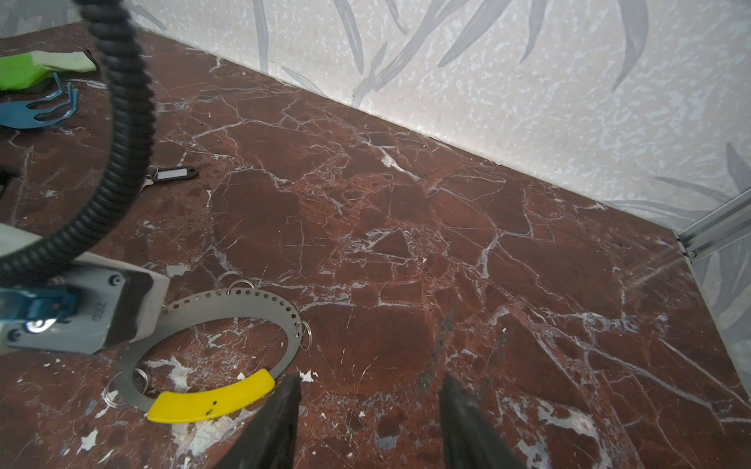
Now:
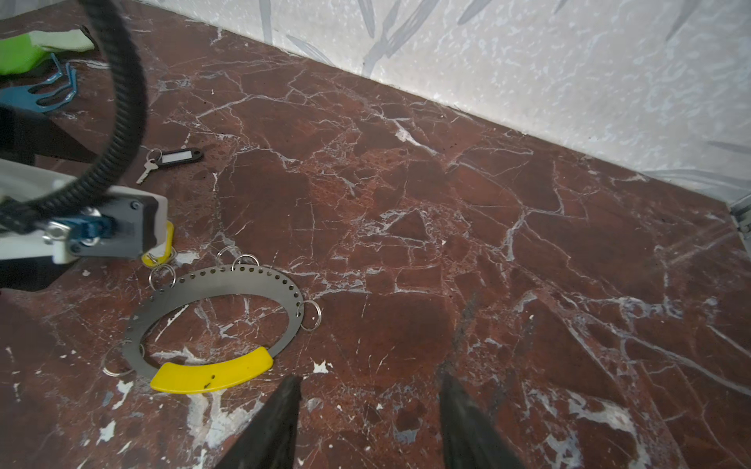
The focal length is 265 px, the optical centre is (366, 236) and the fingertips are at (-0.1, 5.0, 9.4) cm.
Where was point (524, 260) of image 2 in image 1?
[498, 277]
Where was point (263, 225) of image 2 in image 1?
[254, 240]
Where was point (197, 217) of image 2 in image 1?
[190, 231]
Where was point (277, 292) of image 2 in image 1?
[276, 315]
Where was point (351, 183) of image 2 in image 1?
[339, 204]
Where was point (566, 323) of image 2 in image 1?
[536, 335]
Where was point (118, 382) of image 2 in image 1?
[103, 390]
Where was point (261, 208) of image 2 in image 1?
[252, 224]
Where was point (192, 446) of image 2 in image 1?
[175, 455]
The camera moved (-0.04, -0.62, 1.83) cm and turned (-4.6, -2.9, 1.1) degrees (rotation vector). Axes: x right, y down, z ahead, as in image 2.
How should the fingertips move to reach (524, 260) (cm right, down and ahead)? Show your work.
Same point in image 1: (498, 277)
Lens distortion: small
With the camera's turn undone = (498, 277) rotated by (4.6, 2.9, -1.1) degrees = (514, 254)
Disparity in x = 514 - 524 = -10 px
Pixels from centre = 514 - 366 = 148 px
Depth = (focal length × move right - pixels from centre × move ahead) / disparity = (265 × (-0.04) - 148 × 1.83) / (-10) = (-10.6 - 270.84) / (-10) = -281.44 / (-10) = 28.1 cm
Right of the camera ≈ 16.9 cm
Down from the camera ≈ 2.4 cm
Offset = (right, down, depth) - fingertips = (16.9, 2.4, 28.1) - (-0.1, 5.0, 9.4) = (17.0, -2.6, 18.7) cm
If I closed now, would that point be between the fingertips? no
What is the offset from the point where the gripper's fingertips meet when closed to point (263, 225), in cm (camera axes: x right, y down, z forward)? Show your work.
Same point in image 1: (254, 240)
Lens distortion: small
With the camera's turn undone = (254, 240) rotated by (4.6, 2.9, -1.1) degrees = (269, 221)
Disparity in x = 269 - 263 = 6 px, too small to triangulate
Depth by eye ≈ 27.2 cm
Right of the camera = (x - centre x) × depth / focal length = (263 - 366) × 27.2 / 265 = -10.6 cm
Down from the camera = (y - centre y) × depth / focal length = (225 - 236) × 27.2 / 265 = -1.1 cm
Offset = (right, down, depth) - fingertips = (-10.6, -1.1, 27.2) - (-0.1, 5.0, 9.4) = (-10.5, -6.1, 17.8) cm
If I closed now, would that point be between the fingertips? no
